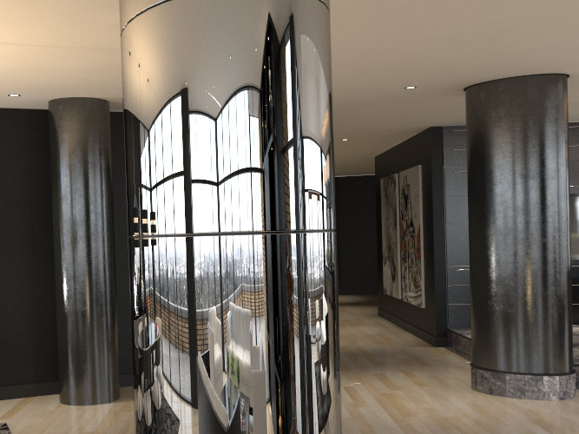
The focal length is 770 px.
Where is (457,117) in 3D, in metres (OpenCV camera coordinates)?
(1.92, -1.13, 8.99)

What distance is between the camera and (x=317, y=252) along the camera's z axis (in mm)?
1944

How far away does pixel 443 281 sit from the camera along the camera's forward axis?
31.6ft

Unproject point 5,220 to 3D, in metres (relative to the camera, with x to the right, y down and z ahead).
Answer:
(-2.66, 0.03, 7.03)

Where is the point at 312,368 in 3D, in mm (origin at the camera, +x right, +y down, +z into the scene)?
(58, 380, 1912)

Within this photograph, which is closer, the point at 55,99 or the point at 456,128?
the point at 55,99

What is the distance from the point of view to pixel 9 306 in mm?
7013

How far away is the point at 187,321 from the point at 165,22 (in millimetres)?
759

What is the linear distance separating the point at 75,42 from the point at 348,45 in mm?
1810

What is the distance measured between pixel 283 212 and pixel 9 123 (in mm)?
5887

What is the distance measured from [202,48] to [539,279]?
5.33 metres

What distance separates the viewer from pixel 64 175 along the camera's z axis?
22.0ft

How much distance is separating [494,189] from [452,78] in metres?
1.02

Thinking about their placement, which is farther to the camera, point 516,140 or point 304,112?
point 516,140

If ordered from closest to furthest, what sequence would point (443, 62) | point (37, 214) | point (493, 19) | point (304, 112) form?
point (304, 112) < point (493, 19) < point (443, 62) < point (37, 214)

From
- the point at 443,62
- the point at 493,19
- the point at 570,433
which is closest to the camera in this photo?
the point at 493,19

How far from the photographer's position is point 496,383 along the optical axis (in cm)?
676

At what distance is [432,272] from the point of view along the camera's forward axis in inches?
382

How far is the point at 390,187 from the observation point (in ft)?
39.3

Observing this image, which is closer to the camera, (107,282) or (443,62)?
(443,62)

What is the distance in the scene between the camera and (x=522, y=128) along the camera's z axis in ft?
21.8

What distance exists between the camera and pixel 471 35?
17.0ft

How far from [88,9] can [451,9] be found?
6.74 feet
